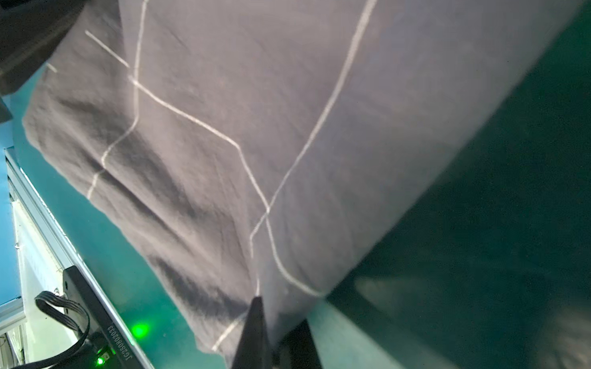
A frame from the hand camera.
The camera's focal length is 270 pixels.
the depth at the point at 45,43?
3.9 in.

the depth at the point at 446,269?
3.3 in.

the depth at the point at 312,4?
2.5 in.

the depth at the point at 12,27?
3.5 in.

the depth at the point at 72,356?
8.1 in.

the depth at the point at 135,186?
4.7 in.

